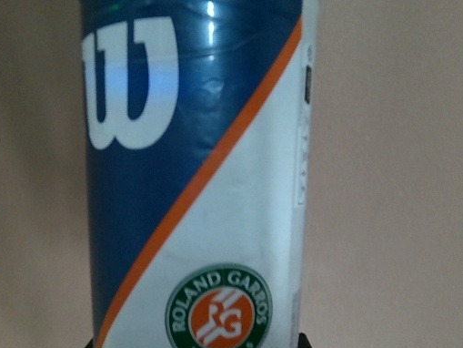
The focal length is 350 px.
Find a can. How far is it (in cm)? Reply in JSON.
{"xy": [204, 229], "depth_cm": 9.1}
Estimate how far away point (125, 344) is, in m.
0.100
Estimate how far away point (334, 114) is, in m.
0.206
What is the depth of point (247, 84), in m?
0.087
